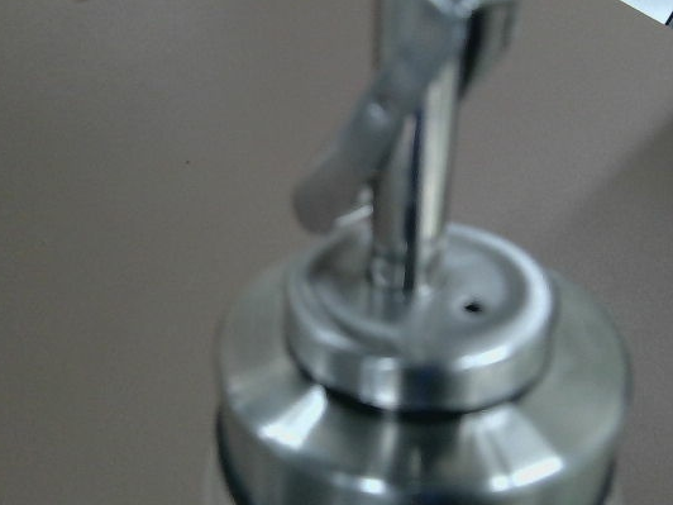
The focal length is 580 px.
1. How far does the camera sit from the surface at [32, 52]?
About 40.7 centimeters.
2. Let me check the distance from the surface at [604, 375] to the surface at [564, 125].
About 27.7 centimeters.
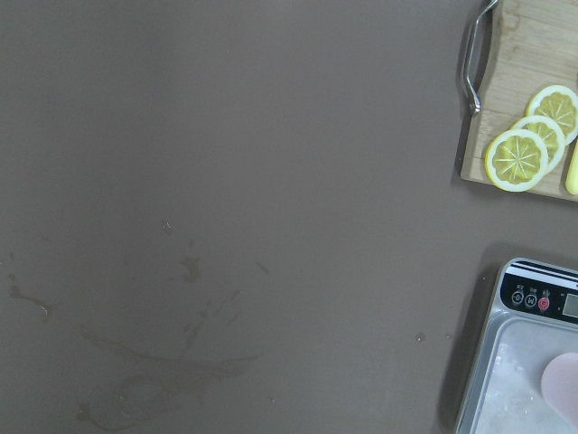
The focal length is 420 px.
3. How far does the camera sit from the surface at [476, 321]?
About 42.2 centimeters.
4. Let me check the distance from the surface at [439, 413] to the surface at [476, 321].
About 10.1 centimeters.
